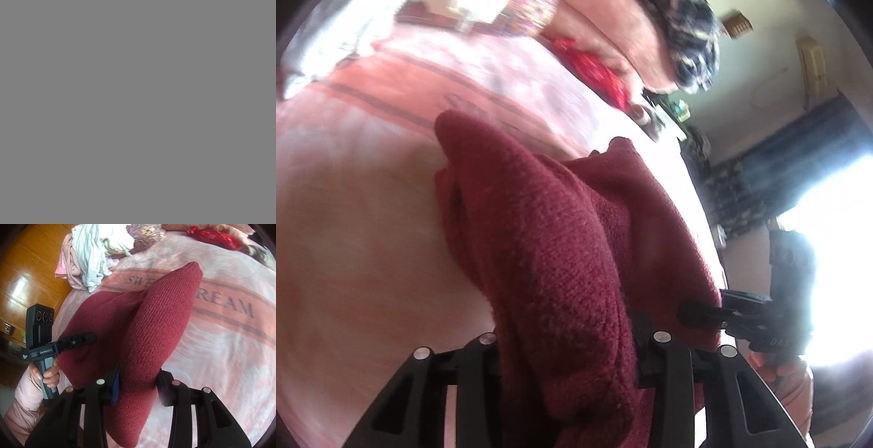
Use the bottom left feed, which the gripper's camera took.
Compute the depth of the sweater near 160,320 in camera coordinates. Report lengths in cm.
10.0 centimeters
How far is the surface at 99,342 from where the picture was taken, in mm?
173 millimeters
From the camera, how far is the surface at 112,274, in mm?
437 millimeters
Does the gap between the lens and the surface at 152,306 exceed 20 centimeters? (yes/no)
no
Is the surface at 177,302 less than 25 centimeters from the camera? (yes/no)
yes
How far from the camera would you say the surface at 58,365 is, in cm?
16.0 centimeters
